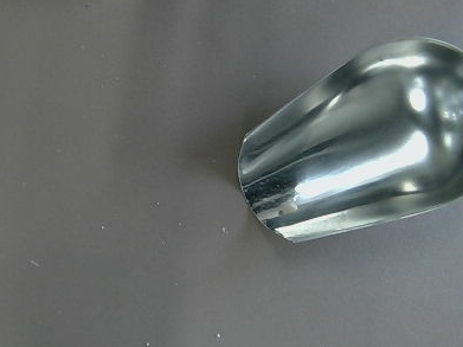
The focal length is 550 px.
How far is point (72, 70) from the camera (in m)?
0.356
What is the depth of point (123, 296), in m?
0.335
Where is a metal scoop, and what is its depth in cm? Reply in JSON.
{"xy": [377, 148], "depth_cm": 31.9}
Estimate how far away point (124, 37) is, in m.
0.358
